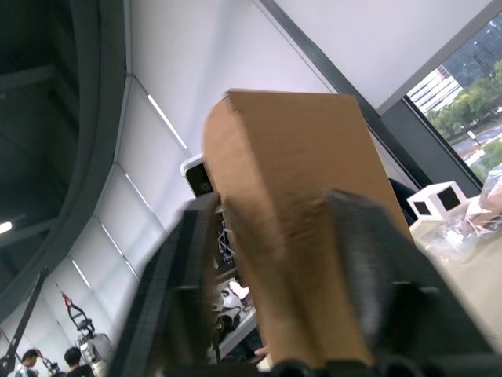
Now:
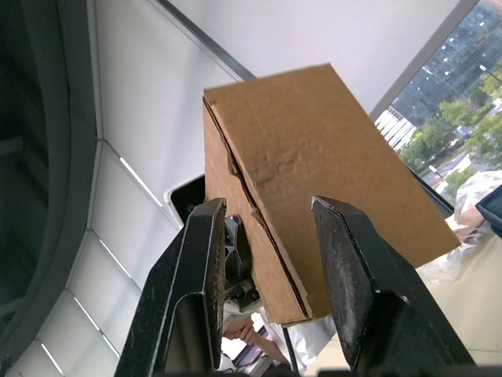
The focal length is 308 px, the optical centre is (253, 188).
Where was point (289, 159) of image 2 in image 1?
moved
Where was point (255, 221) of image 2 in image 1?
moved
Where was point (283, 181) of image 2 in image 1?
moved
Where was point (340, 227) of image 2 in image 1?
on the gripper
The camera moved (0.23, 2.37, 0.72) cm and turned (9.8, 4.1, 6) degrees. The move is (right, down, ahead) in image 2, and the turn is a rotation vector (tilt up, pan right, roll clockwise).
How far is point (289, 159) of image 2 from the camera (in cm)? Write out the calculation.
In image 1: it moved, so can't triangulate
Depth ≈ 12.1 cm
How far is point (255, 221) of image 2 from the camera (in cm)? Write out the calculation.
In image 1: it moved, so can't triangulate
Depth ≈ 12.3 cm
